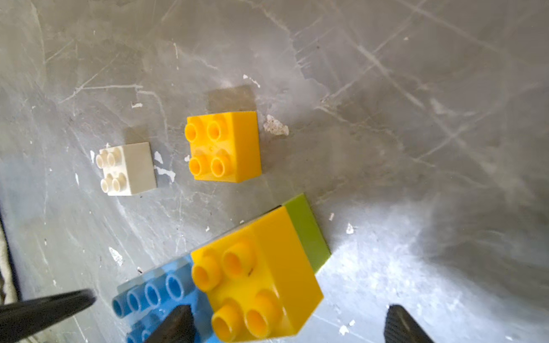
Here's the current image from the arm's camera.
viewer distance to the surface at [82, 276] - 31 centimetres
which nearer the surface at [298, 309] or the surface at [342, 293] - The surface at [298, 309]
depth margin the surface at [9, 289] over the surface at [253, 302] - 36 centimetres
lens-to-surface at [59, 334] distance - 38 centimetres
